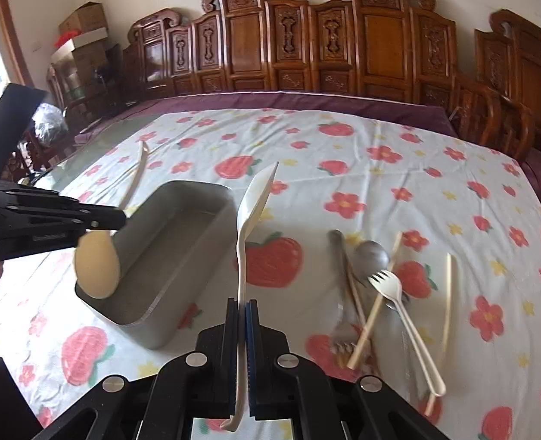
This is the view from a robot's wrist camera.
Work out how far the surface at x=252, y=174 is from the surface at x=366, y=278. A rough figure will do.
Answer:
About 10 in apart.
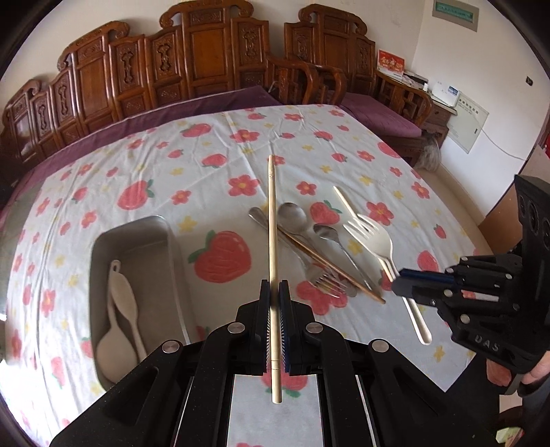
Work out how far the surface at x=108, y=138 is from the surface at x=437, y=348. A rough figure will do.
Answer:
About 51 in apart.
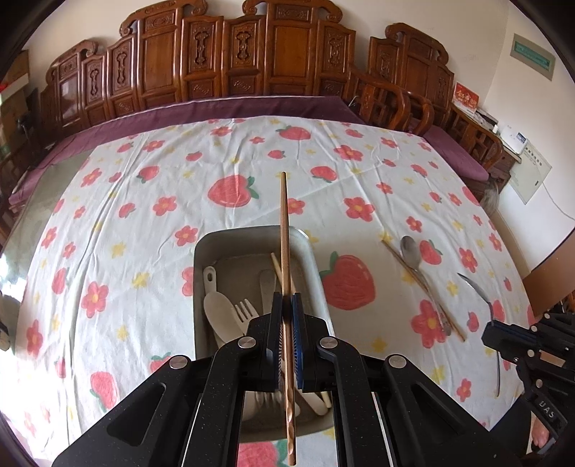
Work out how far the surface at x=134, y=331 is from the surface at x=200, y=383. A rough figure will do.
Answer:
About 8 in apart.
